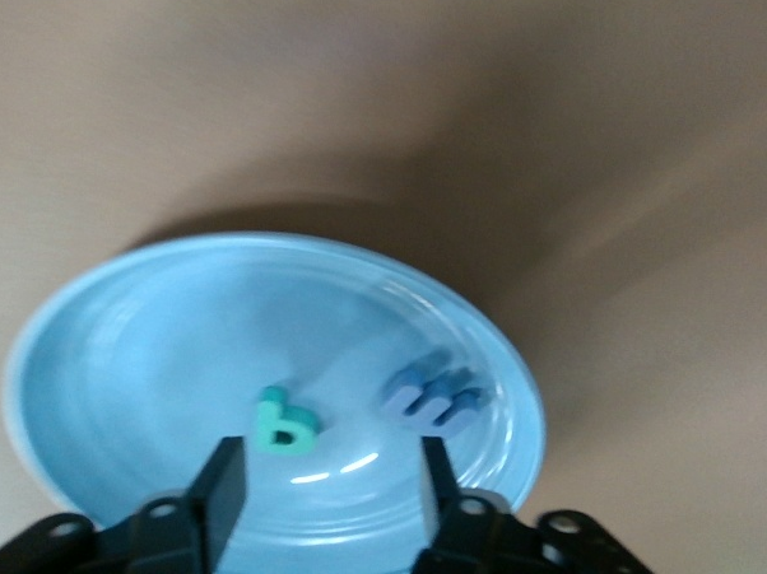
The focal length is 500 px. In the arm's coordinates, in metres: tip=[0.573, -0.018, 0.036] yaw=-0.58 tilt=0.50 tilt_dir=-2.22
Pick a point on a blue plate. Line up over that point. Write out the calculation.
Blue plate: at (148, 363)
Spot straight below the gripper: (339, 381)
Offset right in the image ≈ -0.073 m
Offset up in the image ≈ 0.011 m
Image right, in the arm's axes = (cos(yaw), sin(yaw)) = (cos(-0.58), sin(-0.58)) = (0.836, -0.548)
Image up, in the arm's axes = (-sin(yaw), cos(yaw)) = (0.548, 0.836)
Move = offset right × image right + offset up × image up = -0.073 × (0.836, -0.548) + 0.011 × (0.548, 0.836) = (-0.055, 0.049) m
New position = tip + move = (0.573, -0.018) + (-0.055, 0.049) = (0.518, 0.031) m
Length of the move = √((-0.055)² + 0.049²) = 0.074 m
Lined up before moving (within 0.02 m)? 0.074 ≥ 0.02, so no
